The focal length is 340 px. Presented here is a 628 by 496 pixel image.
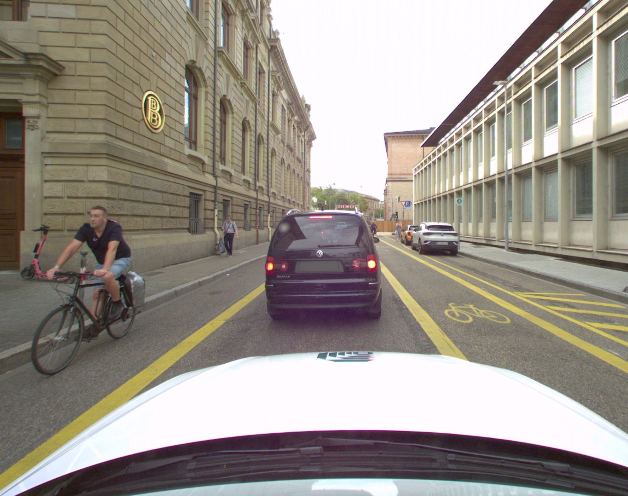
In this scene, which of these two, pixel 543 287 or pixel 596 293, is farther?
pixel 543 287

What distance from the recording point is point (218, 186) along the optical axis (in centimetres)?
1568

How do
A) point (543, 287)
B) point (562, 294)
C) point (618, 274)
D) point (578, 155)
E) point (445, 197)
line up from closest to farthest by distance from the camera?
point (562, 294) < point (543, 287) < point (618, 274) < point (578, 155) < point (445, 197)

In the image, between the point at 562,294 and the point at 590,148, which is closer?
the point at 562,294

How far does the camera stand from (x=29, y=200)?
28.1ft

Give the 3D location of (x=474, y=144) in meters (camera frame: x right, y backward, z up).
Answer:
(10.87, -21.96, 6.93)

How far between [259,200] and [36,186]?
596 inches

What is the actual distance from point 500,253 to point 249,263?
11.3 m

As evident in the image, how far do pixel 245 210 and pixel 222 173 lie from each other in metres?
4.32

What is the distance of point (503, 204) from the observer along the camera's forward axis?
722 inches

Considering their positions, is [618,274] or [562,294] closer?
[562,294]

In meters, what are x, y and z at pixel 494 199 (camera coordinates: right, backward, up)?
(11.09, -20.08, 2.96)

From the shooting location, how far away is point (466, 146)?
2388cm

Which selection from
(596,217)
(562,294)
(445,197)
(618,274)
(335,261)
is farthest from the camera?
(445,197)

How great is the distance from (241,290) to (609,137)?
478 inches

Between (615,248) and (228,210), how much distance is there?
53.0 ft

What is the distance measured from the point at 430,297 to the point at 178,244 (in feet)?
28.7

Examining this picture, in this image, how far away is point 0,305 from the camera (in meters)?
6.15

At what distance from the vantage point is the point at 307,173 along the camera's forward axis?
4954 centimetres

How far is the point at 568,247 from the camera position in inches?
487

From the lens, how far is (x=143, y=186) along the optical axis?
10.0 meters

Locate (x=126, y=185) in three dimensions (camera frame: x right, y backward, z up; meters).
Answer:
(-4.93, -9.39, 1.66)

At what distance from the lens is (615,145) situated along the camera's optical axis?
33.5 feet
